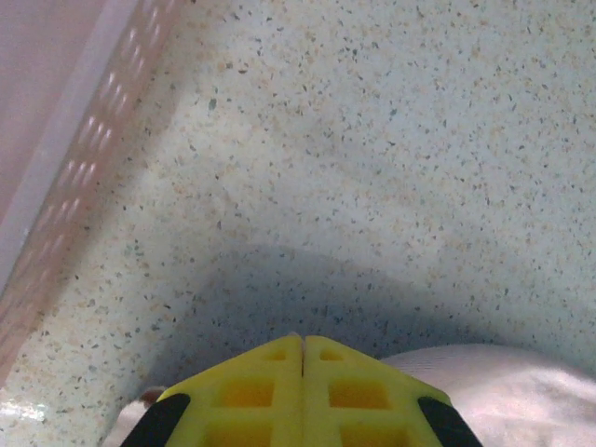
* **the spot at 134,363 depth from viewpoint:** 6.8 in
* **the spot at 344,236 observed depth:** 7.7 in
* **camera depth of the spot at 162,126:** 6.5 in
